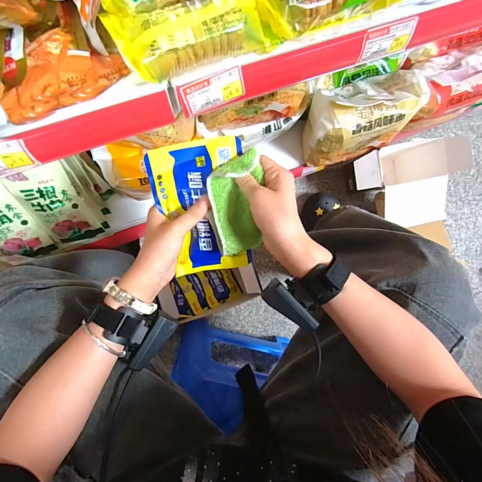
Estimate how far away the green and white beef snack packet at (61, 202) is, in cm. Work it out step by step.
Opposite edges: (1, 182), (105, 182)
Real size ≈ 20.9 cm
Size in pixels = 105 − 1 = 104 px
Focal length ≈ 280 px
Distance = focal length × real size ÷ size in pixels = 280 × 20.9 ÷ 104 = 56.3 cm
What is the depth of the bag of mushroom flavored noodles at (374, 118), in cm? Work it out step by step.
Opposite edges: (303, 131), (428, 101)
Real size ≈ 27.9 cm
Size in pixels = √((428 − 303)² + (131 − 101)²) = 129 px
Distance = focal length × real size ÷ size in pixels = 280 × 27.9 ÷ 129 = 60.6 cm
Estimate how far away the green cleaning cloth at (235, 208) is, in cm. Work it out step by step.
Opposite edges: (232, 159), (244, 251)
Real size ≈ 10.9 cm
Size in pixels = √((244 − 232)² + (251 − 159)²) = 93 px
Distance = focal length × real size ÷ size in pixels = 280 × 10.9 ÷ 93 = 32.8 cm
